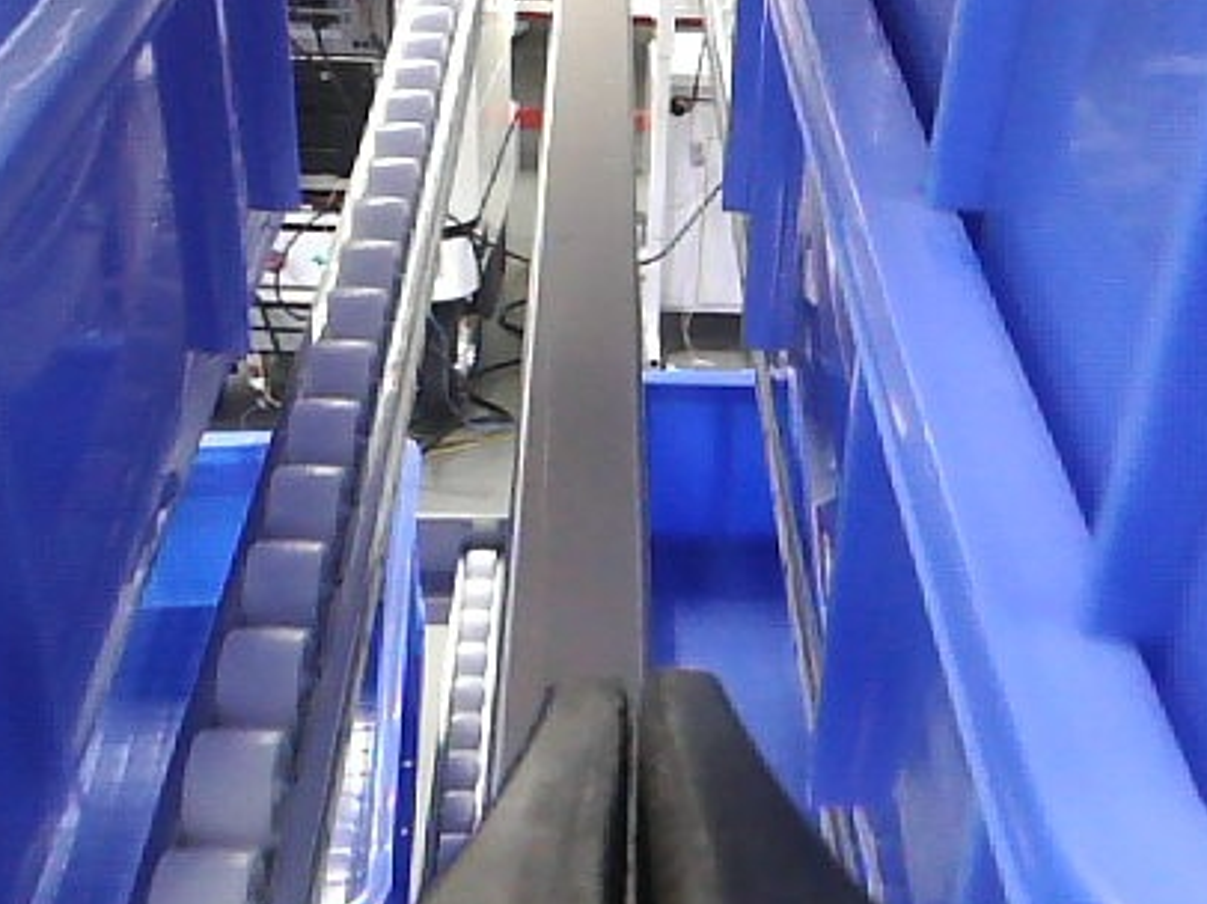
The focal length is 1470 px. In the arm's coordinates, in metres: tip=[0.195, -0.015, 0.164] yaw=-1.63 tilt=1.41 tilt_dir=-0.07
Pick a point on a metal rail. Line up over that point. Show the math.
Metal rail: at (578, 349)
Going straight down, the gripper lands at: (620, 883)
Gap right in the picture ≈ -0.005 m
Gap up in the picture ≈ 0.365 m
Picture right, in the arm's axes = (cos(yaw), sin(yaw)) = (cos(-1.63), sin(-1.63)) = (-0.059, -0.998)
Picture up, in the arm's axes = (-sin(yaw), cos(yaw)) = (0.998, -0.059)
Move = gap right × picture right + gap up × picture up = -0.005 × (-0.059, -0.998) + 0.365 × (0.998, -0.059) = (0.365, -0.017) m
New position = tip + move = (0.195, -0.015) + (0.365, -0.017) = (0.560, -0.032) m
Length of the move = √(0.365² + (-0.017)²) = 0.365 m
Already lined up (within 0.02 m)? 0.365 ≥ 0.02, so no
